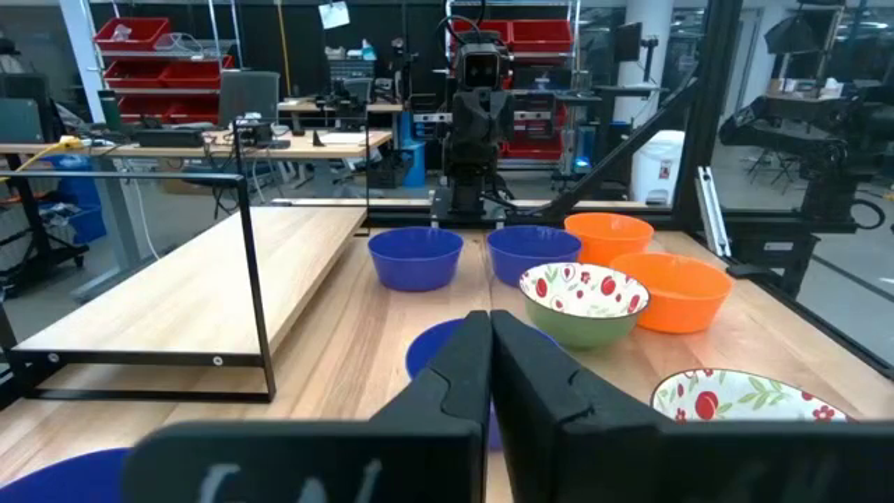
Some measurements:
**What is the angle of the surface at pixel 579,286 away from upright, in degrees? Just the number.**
22

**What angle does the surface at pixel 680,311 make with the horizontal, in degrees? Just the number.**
78

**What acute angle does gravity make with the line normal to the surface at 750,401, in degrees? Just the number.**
64

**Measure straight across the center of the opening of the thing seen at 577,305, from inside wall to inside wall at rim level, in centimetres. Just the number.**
11

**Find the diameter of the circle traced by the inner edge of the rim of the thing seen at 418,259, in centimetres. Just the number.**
11

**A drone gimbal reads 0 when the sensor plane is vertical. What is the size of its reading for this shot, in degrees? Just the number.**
20

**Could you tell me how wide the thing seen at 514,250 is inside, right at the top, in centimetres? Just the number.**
11

